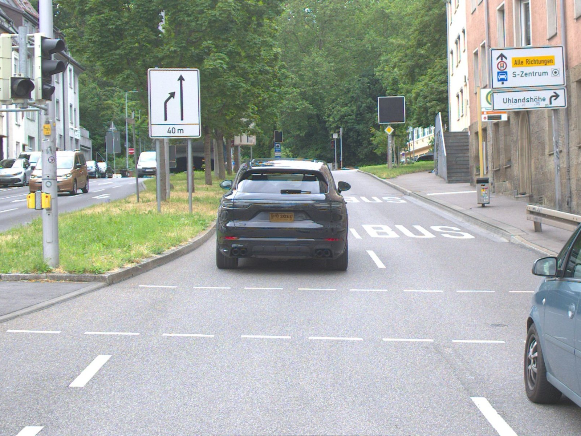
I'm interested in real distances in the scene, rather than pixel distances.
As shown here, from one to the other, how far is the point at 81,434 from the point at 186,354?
10.9 ft

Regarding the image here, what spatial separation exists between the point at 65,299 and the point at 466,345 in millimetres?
5027

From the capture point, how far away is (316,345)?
11.8m

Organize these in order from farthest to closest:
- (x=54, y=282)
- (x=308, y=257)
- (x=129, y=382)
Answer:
(x=308, y=257)
(x=54, y=282)
(x=129, y=382)

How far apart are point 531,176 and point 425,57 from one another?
42.8 m

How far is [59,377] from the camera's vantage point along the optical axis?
32.6 ft

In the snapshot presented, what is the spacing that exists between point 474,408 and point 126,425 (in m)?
2.57

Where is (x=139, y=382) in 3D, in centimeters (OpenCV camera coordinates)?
(-119, 128, 977)

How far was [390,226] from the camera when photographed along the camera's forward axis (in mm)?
28317

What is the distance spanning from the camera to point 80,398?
9.01 meters

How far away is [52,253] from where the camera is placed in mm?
18012

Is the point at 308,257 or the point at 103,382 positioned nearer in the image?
the point at 103,382

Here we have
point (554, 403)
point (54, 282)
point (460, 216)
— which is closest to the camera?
point (554, 403)

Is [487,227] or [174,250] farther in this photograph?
[487,227]

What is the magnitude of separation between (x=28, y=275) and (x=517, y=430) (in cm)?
945

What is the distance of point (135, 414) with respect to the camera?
8591mm

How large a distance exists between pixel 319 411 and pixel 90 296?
6.92 metres

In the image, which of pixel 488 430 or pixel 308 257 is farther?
pixel 308 257

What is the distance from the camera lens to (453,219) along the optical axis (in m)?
31.3

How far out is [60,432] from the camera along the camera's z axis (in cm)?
789

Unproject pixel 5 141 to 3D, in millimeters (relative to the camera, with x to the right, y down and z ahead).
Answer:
(-17321, -4600, 75970)

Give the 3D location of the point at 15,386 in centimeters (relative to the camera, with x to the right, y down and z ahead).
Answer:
(-207, 126, 942)

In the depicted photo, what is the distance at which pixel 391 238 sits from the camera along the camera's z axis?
81.7 ft
